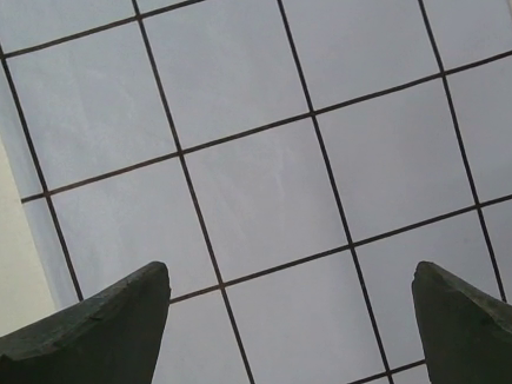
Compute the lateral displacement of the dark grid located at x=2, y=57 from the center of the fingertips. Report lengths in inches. Something like 6.6 in to the left.
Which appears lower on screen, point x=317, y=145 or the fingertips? The fingertips are lower in the camera image.
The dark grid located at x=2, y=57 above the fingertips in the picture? Yes.
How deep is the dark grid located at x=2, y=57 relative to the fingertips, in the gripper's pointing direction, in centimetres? 16.1 cm from the fingertips.
